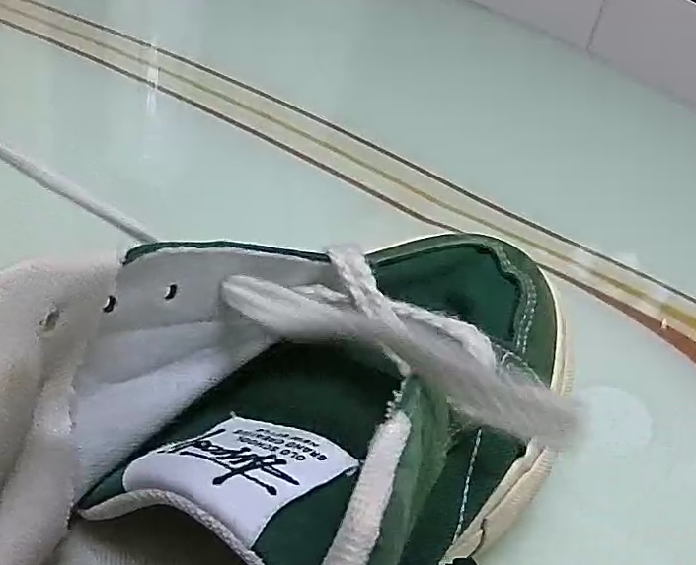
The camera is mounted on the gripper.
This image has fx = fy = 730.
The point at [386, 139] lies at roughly 16 in from the camera.
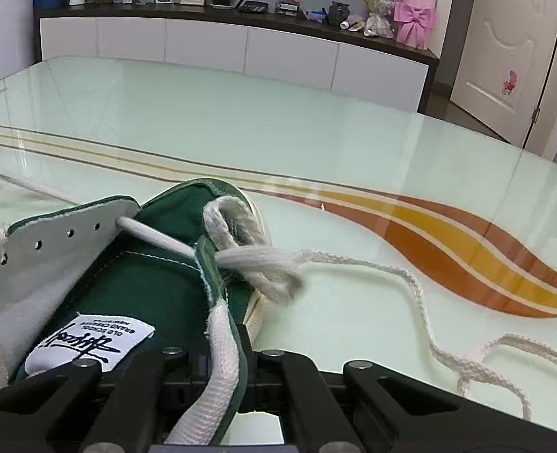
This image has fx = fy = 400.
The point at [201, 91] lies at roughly 26 in from the camera.
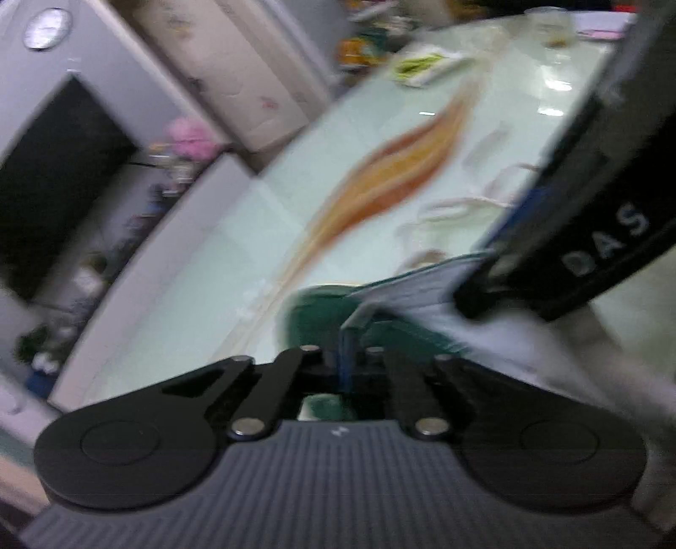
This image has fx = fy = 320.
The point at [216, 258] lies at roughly 21 in from the camera.
